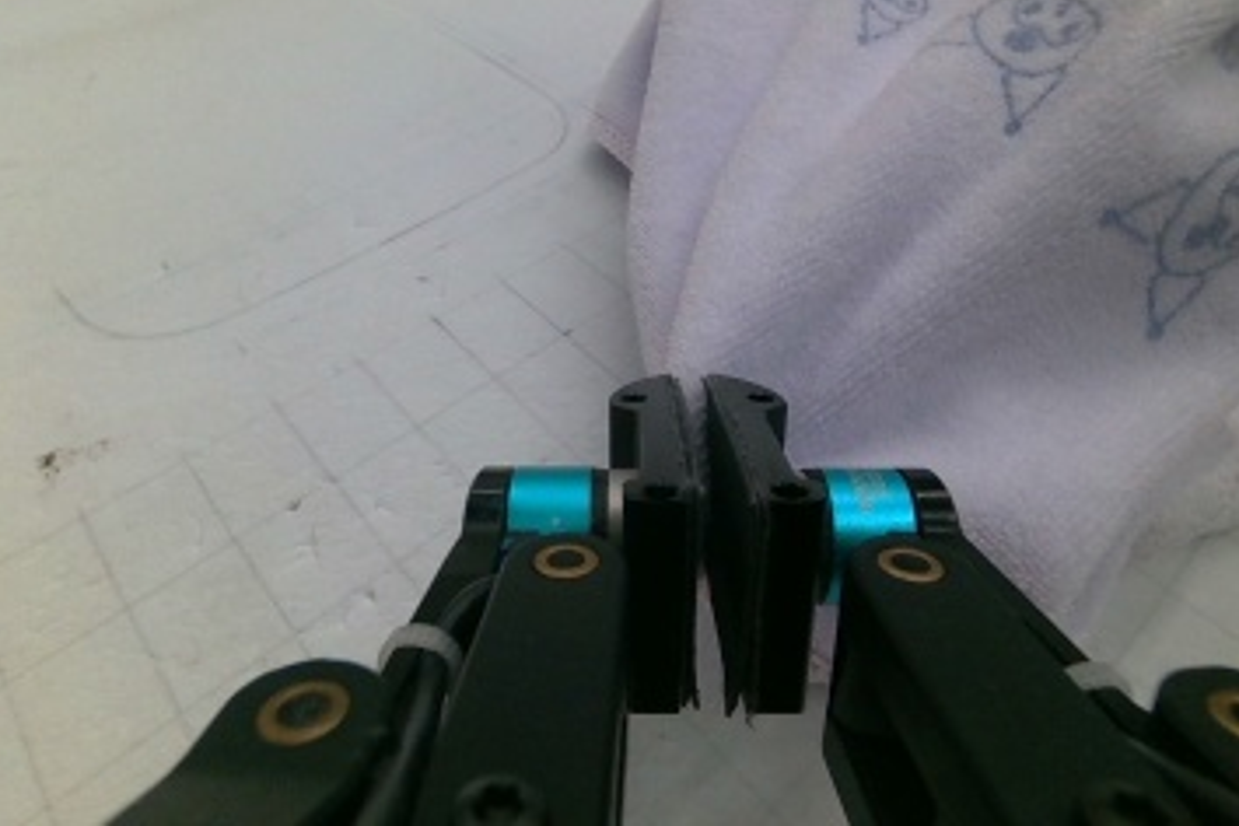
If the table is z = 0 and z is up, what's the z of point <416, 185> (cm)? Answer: 0.0 cm
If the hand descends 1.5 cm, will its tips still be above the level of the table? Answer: yes
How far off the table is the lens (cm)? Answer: 12.4 cm
